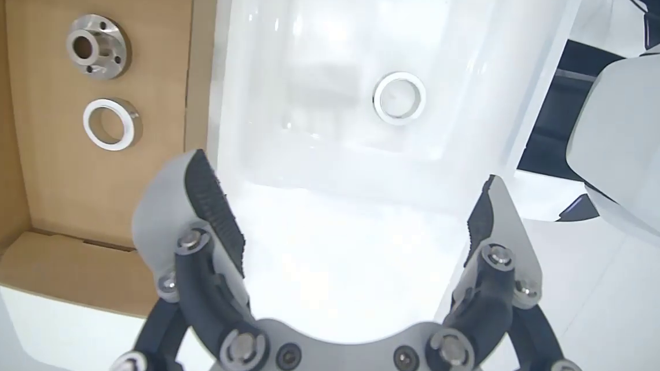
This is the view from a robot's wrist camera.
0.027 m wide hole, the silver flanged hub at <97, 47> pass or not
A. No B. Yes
A.
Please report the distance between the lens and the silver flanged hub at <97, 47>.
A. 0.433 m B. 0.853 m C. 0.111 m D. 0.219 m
D.
